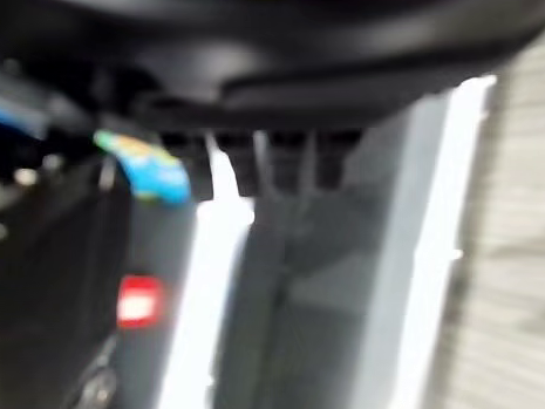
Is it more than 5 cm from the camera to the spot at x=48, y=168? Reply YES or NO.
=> YES.
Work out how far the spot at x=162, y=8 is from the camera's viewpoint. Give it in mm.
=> Roughly 45 mm.
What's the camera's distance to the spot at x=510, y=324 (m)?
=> Roughly 0.639 m.
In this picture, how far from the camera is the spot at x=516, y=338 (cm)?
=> Roughly 62.9 cm.
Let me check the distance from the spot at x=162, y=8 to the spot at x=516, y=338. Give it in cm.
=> Roughly 78.5 cm.
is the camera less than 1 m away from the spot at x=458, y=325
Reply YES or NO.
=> YES.
